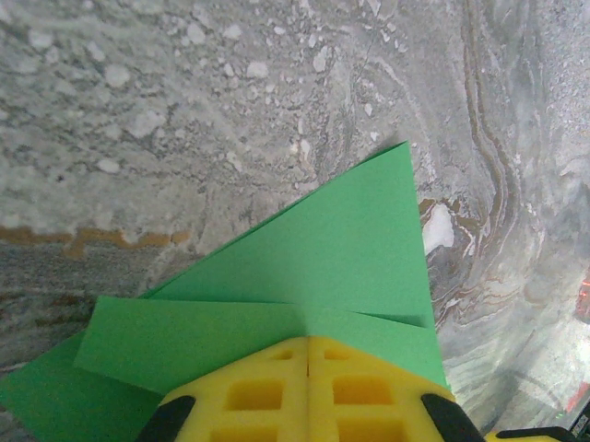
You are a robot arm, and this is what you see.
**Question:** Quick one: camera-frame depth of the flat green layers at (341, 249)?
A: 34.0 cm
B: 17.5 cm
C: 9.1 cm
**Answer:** C

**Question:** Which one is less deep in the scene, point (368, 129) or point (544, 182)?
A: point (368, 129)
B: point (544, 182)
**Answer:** A

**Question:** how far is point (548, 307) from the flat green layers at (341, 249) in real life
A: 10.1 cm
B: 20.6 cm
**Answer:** B

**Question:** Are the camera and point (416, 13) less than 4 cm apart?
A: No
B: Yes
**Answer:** A

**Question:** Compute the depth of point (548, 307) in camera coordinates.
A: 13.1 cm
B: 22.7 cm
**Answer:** B

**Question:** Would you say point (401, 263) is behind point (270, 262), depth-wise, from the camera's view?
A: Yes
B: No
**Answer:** A

